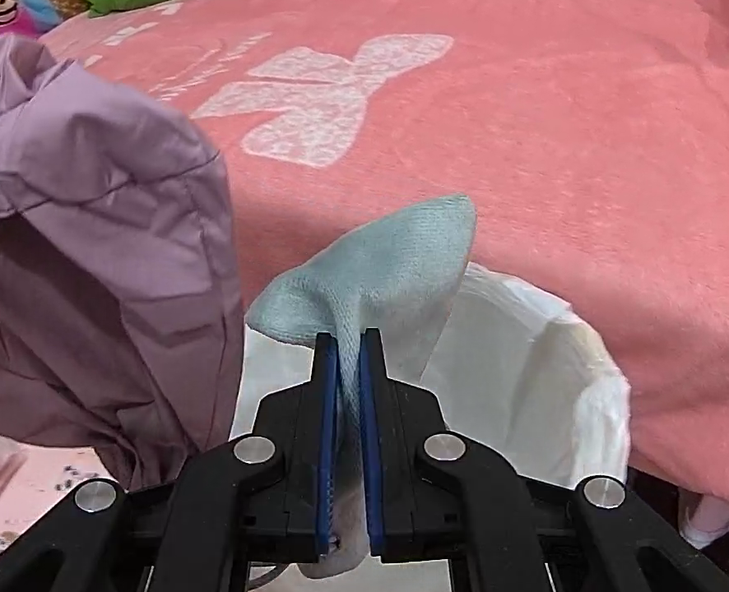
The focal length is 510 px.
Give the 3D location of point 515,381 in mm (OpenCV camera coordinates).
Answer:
(110, 64, 361)

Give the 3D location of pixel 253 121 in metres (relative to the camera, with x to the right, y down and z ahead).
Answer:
(-0.108, -0.167, 0.463)

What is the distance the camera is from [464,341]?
1.249 feet

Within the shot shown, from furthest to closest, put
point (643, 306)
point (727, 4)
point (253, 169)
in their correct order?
point (727, 4) > point (253, 169) > point (643, 306)

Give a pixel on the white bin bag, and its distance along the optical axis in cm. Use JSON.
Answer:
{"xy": [528, 375], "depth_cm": 34.2}

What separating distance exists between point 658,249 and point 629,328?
0.054 m

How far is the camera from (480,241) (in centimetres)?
32.7

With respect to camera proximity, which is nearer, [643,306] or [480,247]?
[643,306]

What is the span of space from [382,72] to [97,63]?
0.561 m

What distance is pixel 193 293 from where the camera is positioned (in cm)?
11.5

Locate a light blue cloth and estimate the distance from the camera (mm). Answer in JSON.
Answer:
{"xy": [380, 268], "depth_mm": 128}

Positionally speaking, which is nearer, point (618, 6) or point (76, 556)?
point (76, 556)

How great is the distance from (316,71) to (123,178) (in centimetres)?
48.4

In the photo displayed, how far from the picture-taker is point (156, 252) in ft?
0.355

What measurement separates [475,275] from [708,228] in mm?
167

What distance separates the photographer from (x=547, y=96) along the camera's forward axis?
41.2 centimetres

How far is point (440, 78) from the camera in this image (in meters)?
0.467

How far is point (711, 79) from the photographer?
0.380 meters

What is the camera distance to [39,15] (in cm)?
88.9
